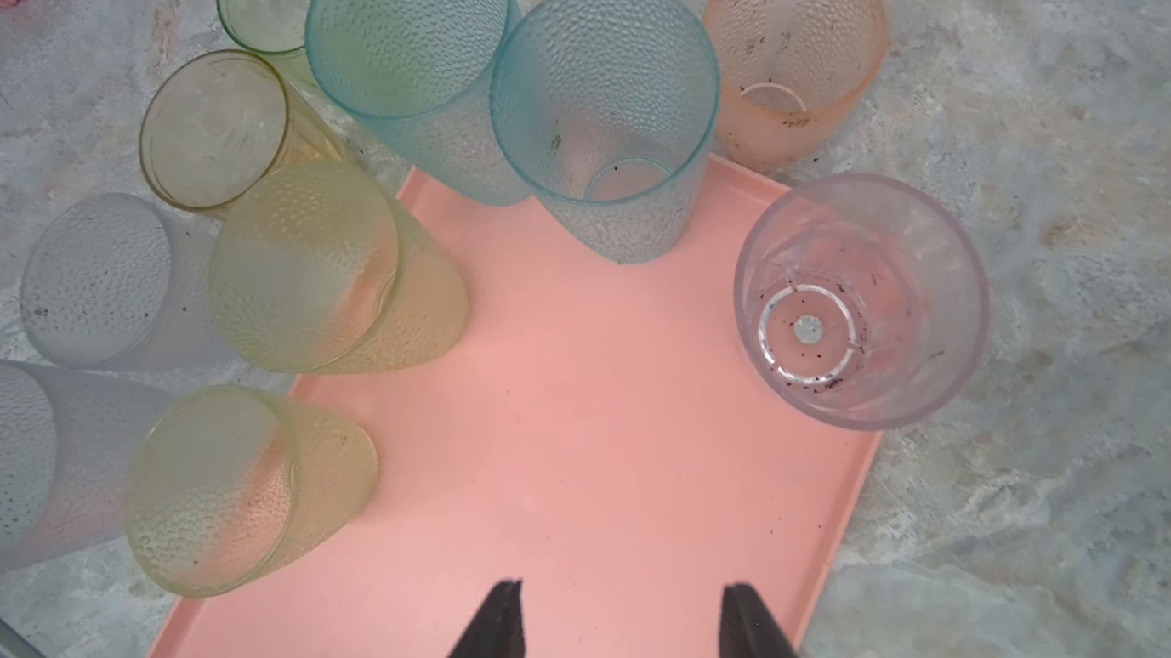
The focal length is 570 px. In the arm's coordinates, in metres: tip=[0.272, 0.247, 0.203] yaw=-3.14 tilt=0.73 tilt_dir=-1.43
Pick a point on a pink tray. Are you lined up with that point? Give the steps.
Pink tray: at (599, 462)
Spot straight below the gripper: (662, 503)
Error right in the image: about -0.031 m
Error up in the image: about 0.018 m
Image right, in the arm's axes = (cos(yaw), sin(yaw)) = (cos(-3.14), sin(-3.14)) = (-1.000, -0.002)
Image up, in the arm's axes = (-sin(yaw), cos(yaw)) = (0.002, -1.000)
Move = error right * image right + error up * image up = -0.031 * (-1.000, -0.002) + 0.018 * (0.002, -1.000) = (0.031, -0.018) m
Goal = tip + move = (0.272, 0.247) + (0.031, -0.018) = (0.303, 0.229) m
Distance to move = sqrt(0.031^2 + (-0.018)^2) = 0.036 m
Lined up (within 0.02 m)? 0.036 >= 0.02, so no
